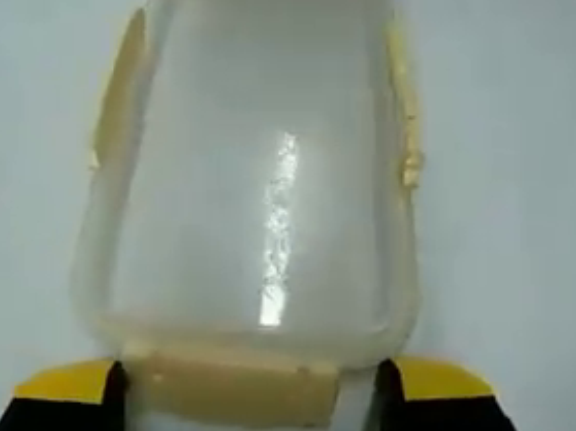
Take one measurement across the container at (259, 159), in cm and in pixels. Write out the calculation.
Real size ≈ 11.4 cm
Edge pixels: (95, 140), (417, 158)
Size in pixels = sqrt((417 - 95)^2 + (158 - 140)^2) = 323 px
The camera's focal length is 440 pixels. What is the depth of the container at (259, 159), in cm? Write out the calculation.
Depth = focal length * real size / size in pixels = 440 * 11.4 / 323 = 15.5 cm
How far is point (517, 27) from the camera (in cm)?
18.6
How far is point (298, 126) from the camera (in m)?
0.159
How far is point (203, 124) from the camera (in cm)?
15.9
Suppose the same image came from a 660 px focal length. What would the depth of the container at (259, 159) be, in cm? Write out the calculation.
Depth = focal length * real size / size in pixels = 660 * 11.4 / 323 = 23.3 cm
